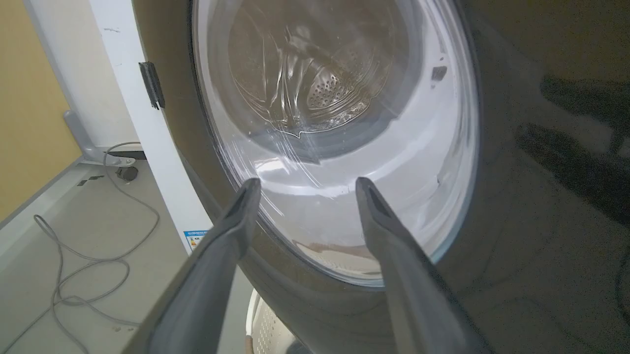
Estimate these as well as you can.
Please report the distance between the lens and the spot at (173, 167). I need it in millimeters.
439 millimeters
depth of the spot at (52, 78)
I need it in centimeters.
75.1 centimeters
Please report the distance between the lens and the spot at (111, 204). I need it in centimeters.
81.2 centimeters
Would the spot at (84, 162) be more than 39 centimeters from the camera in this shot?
yep
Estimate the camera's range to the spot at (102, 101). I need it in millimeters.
853 millimeters
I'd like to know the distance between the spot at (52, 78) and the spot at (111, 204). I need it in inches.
18.3 inches
